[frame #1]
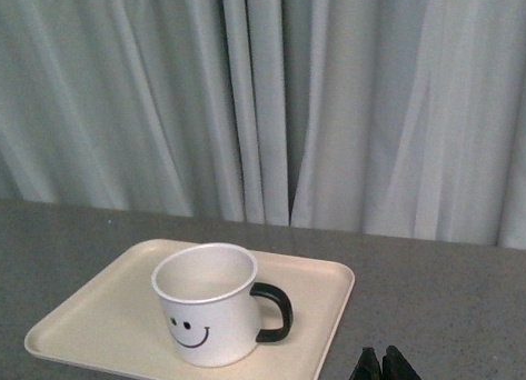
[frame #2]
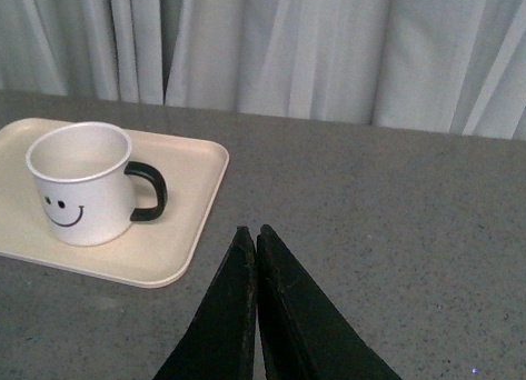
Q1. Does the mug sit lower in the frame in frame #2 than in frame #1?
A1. No

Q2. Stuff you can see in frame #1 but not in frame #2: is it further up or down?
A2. Up

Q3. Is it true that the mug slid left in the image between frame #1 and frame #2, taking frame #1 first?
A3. Yes

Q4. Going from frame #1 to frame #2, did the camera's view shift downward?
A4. Yes

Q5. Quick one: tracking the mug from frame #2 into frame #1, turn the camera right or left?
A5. Right

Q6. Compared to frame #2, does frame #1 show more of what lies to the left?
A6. Yes

